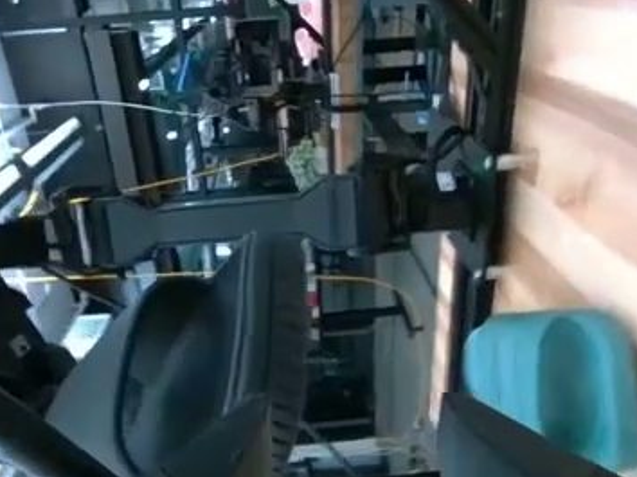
the teal slide approach depth from the gripper tips	25 cm
left or right from the gripper to the teal slide	right
